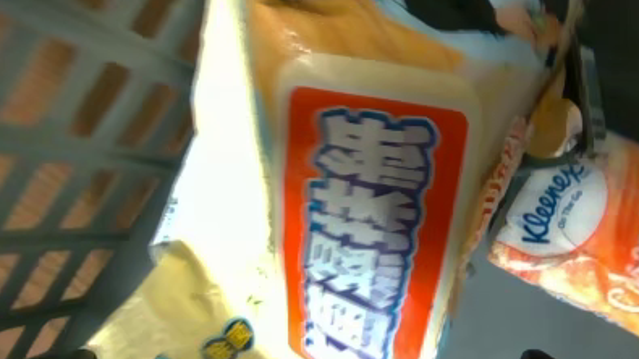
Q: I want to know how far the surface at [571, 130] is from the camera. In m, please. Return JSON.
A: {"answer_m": 0.153}
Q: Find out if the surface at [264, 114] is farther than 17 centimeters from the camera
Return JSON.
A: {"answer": false}
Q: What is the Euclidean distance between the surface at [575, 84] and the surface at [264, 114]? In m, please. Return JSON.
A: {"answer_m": 0.093}
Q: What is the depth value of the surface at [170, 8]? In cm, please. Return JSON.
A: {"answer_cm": 15.5}
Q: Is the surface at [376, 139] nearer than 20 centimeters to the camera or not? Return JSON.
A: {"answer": true}
